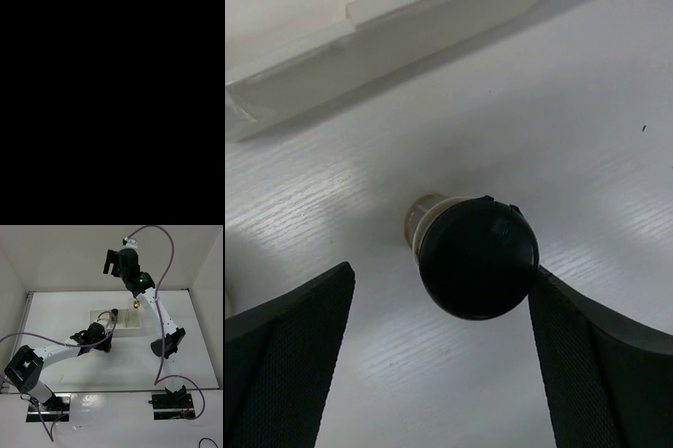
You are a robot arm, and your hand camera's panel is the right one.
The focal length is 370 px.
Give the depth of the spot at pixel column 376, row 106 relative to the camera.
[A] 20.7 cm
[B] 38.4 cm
[A]
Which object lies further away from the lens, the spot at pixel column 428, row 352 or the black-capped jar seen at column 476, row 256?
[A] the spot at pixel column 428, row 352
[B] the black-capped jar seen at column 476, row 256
[A]
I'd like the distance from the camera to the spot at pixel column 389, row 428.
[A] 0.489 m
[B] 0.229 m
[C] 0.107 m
[B]
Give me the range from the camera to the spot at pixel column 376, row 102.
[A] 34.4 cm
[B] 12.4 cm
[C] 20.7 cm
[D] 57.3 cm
[C]
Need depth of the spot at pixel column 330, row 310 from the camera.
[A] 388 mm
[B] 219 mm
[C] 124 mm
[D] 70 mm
[C]
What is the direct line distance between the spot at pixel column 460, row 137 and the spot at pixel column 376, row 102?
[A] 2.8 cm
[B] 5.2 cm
[B]
